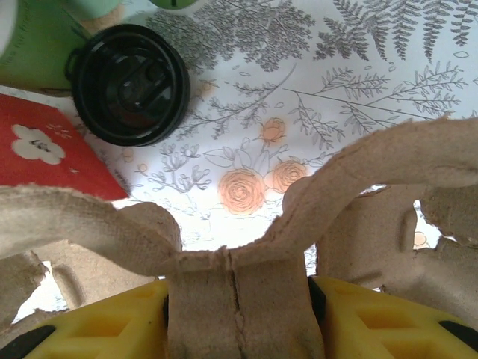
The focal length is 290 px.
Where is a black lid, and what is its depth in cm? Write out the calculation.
Location: (131, 86)
Edges: (131, 25), (131, 145)
Size in the image = 145 - 25 = 120 px
Actual size ≈ 8.8 cm
Depth = focal length * actual size / size in the image = 290 * 8.8 / 120 = 21.3 cm
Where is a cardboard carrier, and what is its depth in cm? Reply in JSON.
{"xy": [244, 302], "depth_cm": 6.3}
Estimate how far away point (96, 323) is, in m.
0.07
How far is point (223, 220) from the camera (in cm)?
24.2
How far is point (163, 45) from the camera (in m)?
0.21
